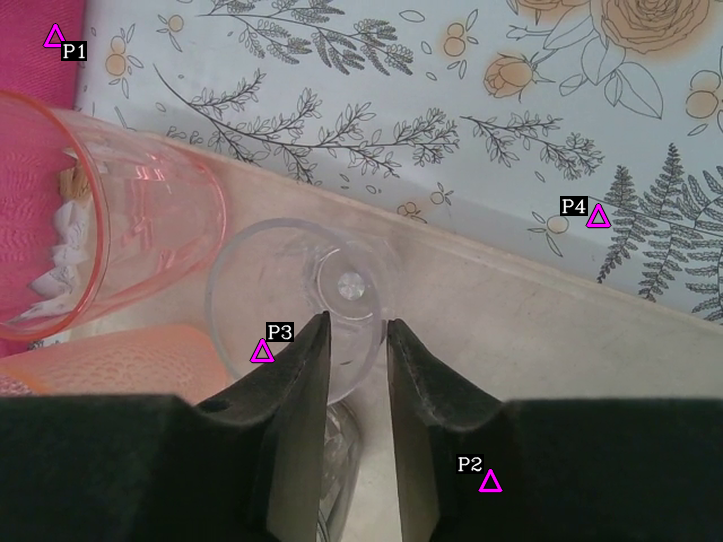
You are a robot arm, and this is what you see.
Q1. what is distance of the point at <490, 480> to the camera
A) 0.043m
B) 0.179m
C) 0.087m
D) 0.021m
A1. A)

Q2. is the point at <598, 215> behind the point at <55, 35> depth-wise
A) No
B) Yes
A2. A)

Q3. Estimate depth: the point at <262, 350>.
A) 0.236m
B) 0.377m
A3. A)

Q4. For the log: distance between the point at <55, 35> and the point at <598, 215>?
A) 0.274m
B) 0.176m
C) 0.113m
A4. A)

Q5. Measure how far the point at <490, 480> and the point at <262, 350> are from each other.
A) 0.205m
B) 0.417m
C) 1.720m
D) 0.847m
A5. A)

